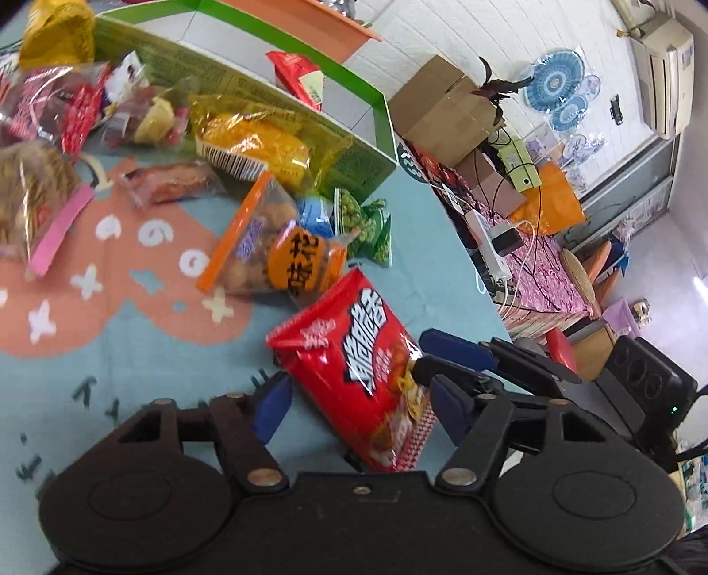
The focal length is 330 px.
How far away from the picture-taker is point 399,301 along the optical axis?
0.26 m

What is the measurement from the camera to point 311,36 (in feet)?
1.24

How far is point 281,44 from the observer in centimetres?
28.7

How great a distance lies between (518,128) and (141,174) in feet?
4.17

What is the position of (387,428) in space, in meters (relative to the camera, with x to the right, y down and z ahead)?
(0.011, 0.058, 0.145)

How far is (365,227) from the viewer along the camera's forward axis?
0.23 meters

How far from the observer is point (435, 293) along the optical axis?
0.30 meters

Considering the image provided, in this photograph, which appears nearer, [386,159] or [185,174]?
[185,174]

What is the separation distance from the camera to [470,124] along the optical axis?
30.11 inches

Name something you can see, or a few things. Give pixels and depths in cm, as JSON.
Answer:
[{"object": "open green box", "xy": [248, 84], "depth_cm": 16.7}, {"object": "teal table cloth", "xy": [133, 389], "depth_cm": 10.8}, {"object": "red snack bag", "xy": [354, 367], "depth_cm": 14.2}, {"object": "yellow bag", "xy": [261, 142], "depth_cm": 16.9}]

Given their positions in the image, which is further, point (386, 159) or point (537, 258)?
point (537, 258)

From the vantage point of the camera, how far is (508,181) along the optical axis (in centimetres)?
89.6

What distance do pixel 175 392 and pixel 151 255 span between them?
7.2 centimetres

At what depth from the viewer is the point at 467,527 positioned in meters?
0.05

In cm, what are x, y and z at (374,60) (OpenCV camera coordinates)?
(3.0, -61.3, 66.8)

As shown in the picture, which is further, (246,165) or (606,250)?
(606,250)

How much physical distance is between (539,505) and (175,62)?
27.0 cm
